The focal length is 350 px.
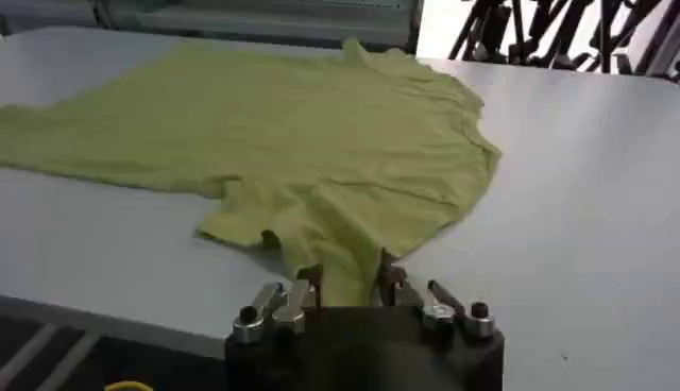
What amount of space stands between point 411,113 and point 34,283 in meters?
0.391

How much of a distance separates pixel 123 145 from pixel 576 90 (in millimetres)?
623

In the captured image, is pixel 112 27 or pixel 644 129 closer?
pixel 644 129

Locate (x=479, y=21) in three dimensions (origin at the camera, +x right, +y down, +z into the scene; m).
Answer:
(0.422, -0.561, 1.088)

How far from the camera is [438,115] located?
0.437 meters

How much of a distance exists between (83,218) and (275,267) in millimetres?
163

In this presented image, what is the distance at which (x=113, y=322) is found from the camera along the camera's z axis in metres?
0.209

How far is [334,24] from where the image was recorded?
3.616 ft

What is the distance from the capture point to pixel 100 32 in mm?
711

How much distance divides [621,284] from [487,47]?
986 mm

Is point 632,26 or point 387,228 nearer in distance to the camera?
point 387,228

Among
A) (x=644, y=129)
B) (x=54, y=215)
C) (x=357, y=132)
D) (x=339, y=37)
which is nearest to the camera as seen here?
(x=54, y=215)

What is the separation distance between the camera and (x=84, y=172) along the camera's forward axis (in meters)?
0.315

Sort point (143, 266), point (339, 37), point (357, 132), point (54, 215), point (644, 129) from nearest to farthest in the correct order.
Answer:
point (143, 266), point (54, 215), point (357, 132), point (644, 129), point (339, 37)

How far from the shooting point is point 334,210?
0.267 meters

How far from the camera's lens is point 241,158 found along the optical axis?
13.45 inches

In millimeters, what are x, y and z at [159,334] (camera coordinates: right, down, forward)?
(-109, 78, 207)

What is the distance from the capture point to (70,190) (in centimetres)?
29.9

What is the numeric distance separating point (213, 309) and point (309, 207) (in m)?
0.105

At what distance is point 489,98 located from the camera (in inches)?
19.66

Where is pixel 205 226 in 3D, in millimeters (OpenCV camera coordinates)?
(-104, 18, 264)

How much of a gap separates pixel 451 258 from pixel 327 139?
0.191 metres

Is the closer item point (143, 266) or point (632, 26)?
point (143, 266)
